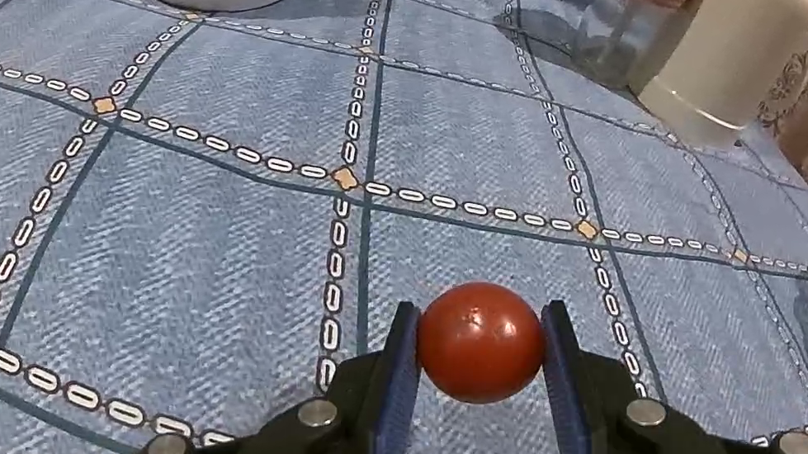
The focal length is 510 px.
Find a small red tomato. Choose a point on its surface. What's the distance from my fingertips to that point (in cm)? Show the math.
Where the fingertips would meet: pixel (479, 318), depth ≈ 13.1 cm
Small red tomato: pixel (479, 336), depth ≈ 10.8 cm
Ahead = object depth - fingertip depth = 10.8 - 13.1 = -2.3 cm
Right of the fingertips ≈ 0.0 cm
Down from the fingertips ≈ -0.2 cm
Distance = sqrt(ahead^2 + right^2 + down^2) = sqrt((-2.3)^2 + 0.0^2 + (-0.2)^2) = 2.3 cm
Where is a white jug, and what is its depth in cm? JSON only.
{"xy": [754, 16], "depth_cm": 37.0}
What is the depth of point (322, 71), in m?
0.284
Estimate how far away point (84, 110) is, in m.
0.182
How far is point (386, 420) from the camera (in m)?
0.079
